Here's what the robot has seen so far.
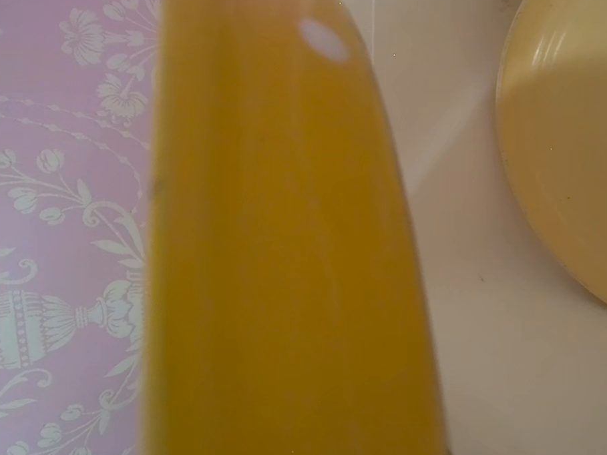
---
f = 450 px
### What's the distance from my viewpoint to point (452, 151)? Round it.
The camera is 27 centimeters from point (452, 151).

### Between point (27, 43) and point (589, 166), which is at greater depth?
Farther: point (27, 43)

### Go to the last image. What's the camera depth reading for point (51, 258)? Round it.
Estimated at 51 centimeters.

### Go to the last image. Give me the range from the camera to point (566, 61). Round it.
It's 23 centimeters away.

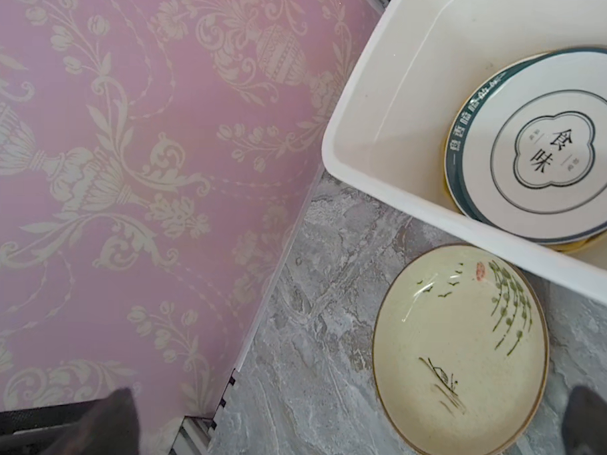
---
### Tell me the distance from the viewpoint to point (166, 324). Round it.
Point (166, 324) sits about 69 centimeters away.

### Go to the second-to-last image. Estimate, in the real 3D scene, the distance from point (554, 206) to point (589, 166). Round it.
Straight line: 3 centimeters.

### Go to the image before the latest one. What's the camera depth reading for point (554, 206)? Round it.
The camera is 26 centimeters from point (554, 206).

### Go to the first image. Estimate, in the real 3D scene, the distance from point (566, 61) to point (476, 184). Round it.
Close to 9 centimeters.

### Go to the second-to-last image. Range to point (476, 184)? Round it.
It's roughly 28 centimeters from the lens.

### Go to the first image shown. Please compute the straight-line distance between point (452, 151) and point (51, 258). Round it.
Somewhere around 43 centimeters.

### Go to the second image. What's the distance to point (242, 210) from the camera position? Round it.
Looks like 72 centimeters.

